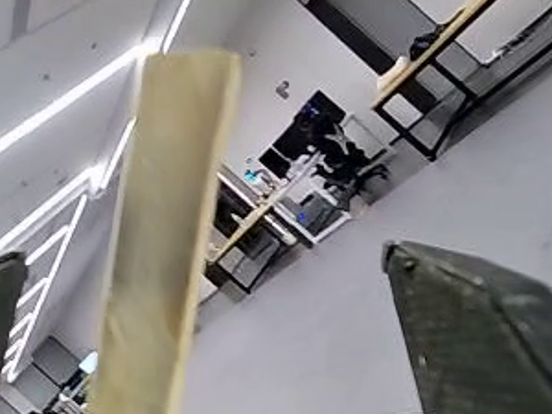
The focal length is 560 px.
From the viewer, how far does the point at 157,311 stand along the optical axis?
10.1 cm

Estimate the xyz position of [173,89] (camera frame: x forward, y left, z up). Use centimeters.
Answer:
(10.1, 1.9, 2.2)

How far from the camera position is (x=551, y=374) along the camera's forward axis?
6.4 cm

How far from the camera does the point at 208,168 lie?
10.2 centimetres

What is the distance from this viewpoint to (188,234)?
0.101 metres

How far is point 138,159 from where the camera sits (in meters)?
0.102

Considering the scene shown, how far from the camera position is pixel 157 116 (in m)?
0.101

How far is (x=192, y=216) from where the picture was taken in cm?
10.1

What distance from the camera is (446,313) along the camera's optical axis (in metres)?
0.081

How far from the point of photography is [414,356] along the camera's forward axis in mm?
92
